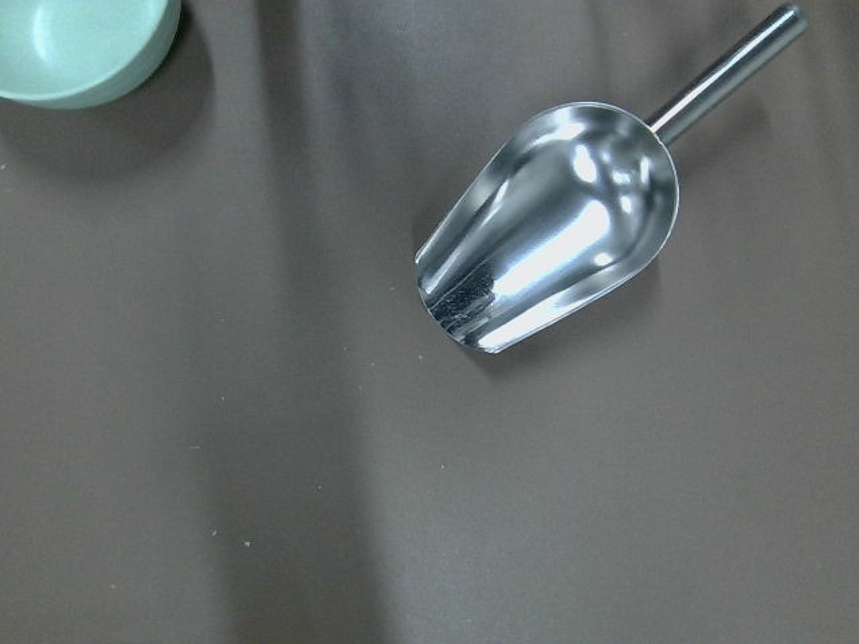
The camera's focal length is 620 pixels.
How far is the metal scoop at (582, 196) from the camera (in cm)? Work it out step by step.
Actual size ≈ 20.1 cm
Edges: (447, 332), (725, 55)
Size in the image = √((725 - 447)² + (332 - 55)²) = 392 px
Distance from the camera = focal length · actual size / size in the image = 620 · 20.1 / 392 = 31.8 cm
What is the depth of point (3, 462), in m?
0.351
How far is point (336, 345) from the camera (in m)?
0.352
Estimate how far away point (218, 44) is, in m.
0.362
